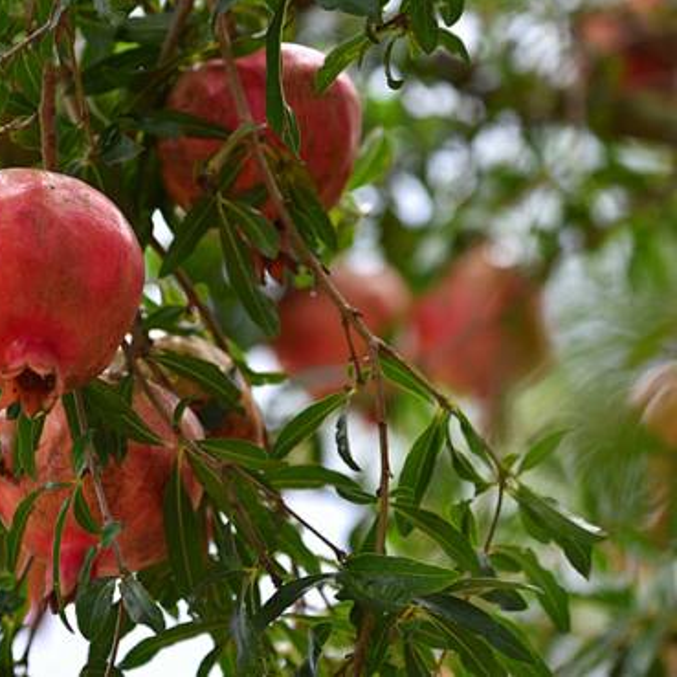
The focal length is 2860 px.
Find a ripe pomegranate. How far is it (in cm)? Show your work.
Pixel: (26, 283)
Edges: (10, 169), (46, 406)
Size in the image = sqrt((46 - 10)^2 + (406 - 169)^2) = 240 px
Physical size ≈ 8.8 cm
Distance from the camera = focal length * physical size / size in the image = 2860 * 8.8 / 240 = 104.9 cm
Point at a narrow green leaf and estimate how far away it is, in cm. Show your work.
Pixel: (307, 422)
Edges: (274, 452), (345, 391)
Size in the image = sqrt((345 - 274)^2 + (452 - 391)^2) = 94 px
Physical size ≈ 4.1 cm
Distance from the camera = focal length * physical size / size in the image = 2860 * 4.1 / 94 = 124.7 cm
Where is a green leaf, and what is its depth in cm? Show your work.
Pixel: (184, 534)
Edges: (175, 465), (191, 593)
Size in the image = sqrt((191 - 175)^2 + (593 - 465)^2) = 129 px
Physical size ≈ 5.3 cm
Distance from the camera = focal length * physical size / size in the image = 2860 * 5.3 / 129 = 117.5 cm
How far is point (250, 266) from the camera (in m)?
1.26
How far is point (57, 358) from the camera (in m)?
1.04
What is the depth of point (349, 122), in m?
1.29
